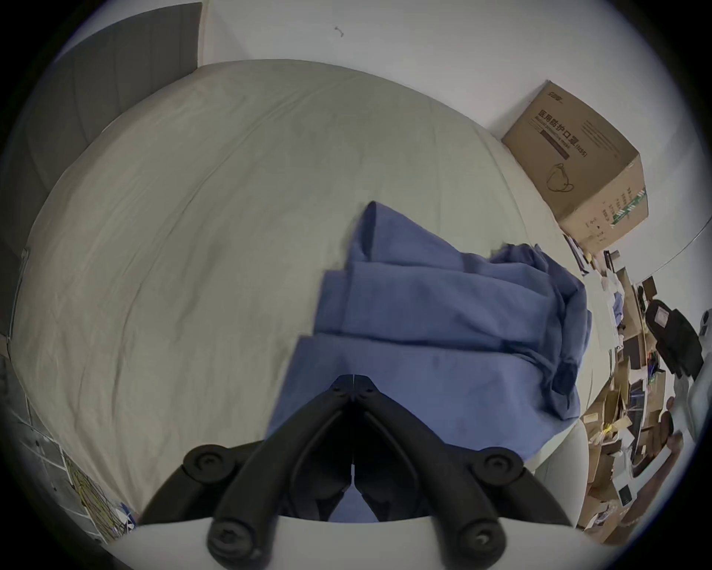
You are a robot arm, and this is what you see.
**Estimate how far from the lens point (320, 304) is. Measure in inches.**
5.9 inches

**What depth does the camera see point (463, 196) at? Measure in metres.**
0.279 metres

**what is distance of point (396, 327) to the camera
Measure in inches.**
6.0 inches

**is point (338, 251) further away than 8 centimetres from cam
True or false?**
true

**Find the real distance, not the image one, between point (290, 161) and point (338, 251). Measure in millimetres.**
126 millimetres

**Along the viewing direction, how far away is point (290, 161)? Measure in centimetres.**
19.9 centimetres

